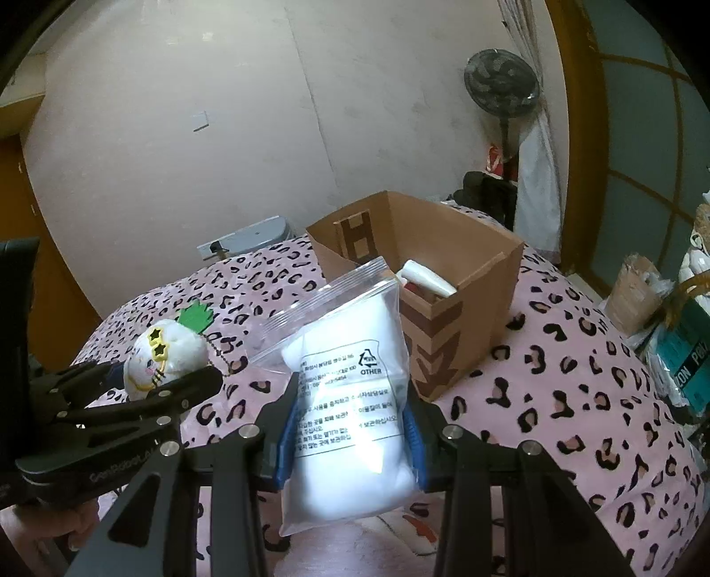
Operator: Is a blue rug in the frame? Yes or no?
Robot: no
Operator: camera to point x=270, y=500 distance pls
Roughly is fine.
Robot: 24 cm
